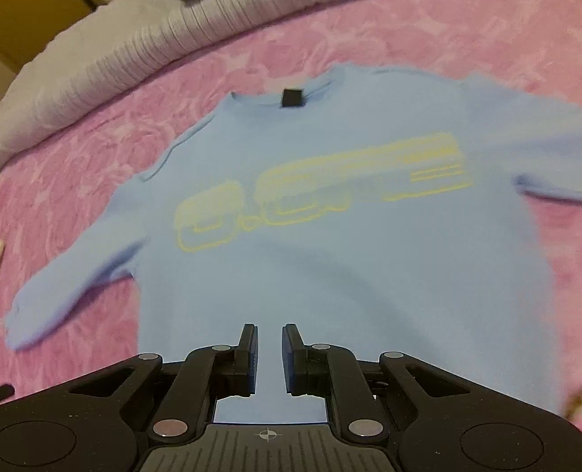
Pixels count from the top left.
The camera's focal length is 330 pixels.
quick q: the surface at [414, 31] farther from cam than the surface at [497, 68]? True or false?
true
Say whether the surface at [446, 131] sits closer to the lens than the surface at [300, 317] does. True or false?
false
Of the surface at [360, 226] and the surface at [199, 168], which lies nearer to the camera? Use a full sentence.
Of the surface at [360, 226] and the surface at [199, 168], nearest the camera position is the surface at [360, 226].
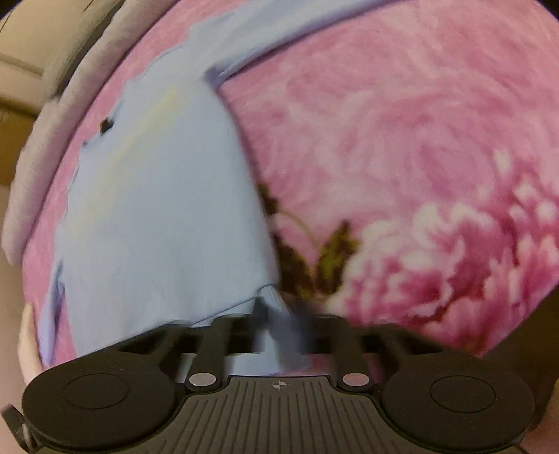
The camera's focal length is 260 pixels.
quick q: the surface at [476, 119] farther from cam than the surface at [95, 162]? True or false?
false
Say whether the surface at [147, 175] sits closer to the lens than the surface at [297, 102] does. True or false?
false
Of the surface at [277, 47] and the surface at [208, 259], which lies nearer to the camera? Use a full sentence.
Of the surface at [277, 47] and the surface at [208, 259], nearest the camera position is the surface at [208, 259].
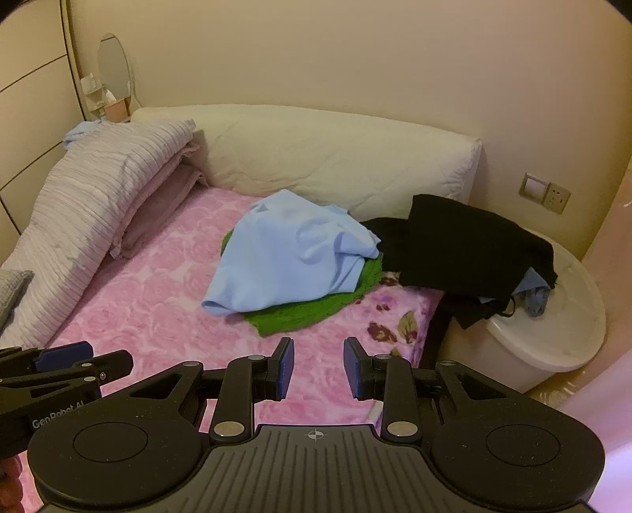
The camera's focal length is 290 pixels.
quick q: the surface at [123, 65] farther from cam than the surface at [434, 195]? True or false?
true
Say whether the surface at [385, 109] sits closer to the lens than the surface at [112, 335] does. True or false?
false
Of the surface at [480, 91] and the surface at [233, 59], which lies nearer to the camera? Use a full sentence.
Of the surface at [480, 91] and the surface at [233, 59], nearest the camera position is the surface at [480, 91].
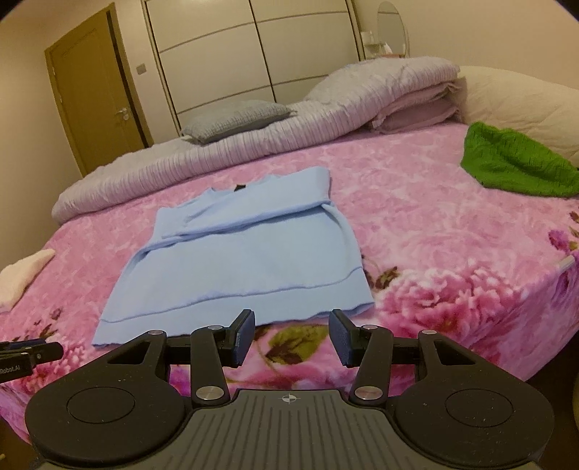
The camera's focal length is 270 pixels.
quick q: the surface at [62, 183] farther from cam than the surface at [504, 346]? True or false?
true
Say whether the surface at [191, 233] sits closer to the lens than the surface at [376, 147] does. True or false?
true
Of the surface at [490, 307] and the surface at [219, 57], which lies nearer to the camera? Use a full sentence.
Of the surface at [490, 307] and the surface at [219, 57], nearest the camera position is the surface at [490, 307].
